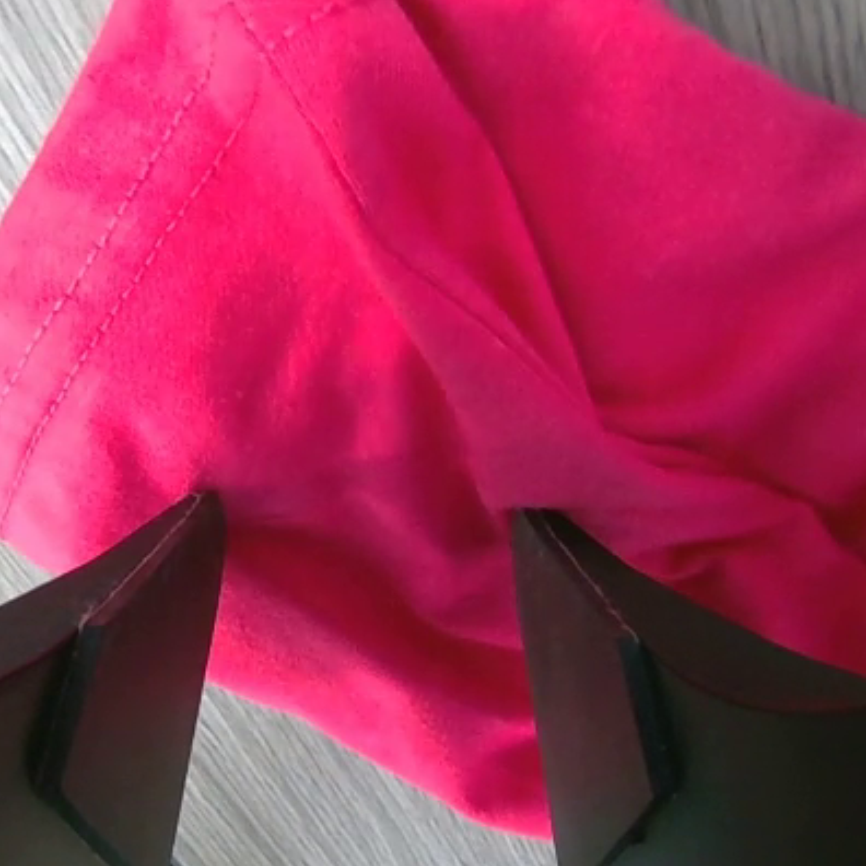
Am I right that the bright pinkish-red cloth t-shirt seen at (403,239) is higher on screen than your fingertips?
Yes.

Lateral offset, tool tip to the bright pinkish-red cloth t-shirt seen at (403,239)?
0.006 m to the right or so.

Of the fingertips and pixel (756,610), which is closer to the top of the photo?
The fingertips are nearer the top of the photo than pixel (756,610).

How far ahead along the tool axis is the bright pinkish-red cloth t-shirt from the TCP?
The bright pinkish-red cloth t-shirt is 0.007 m ahead.

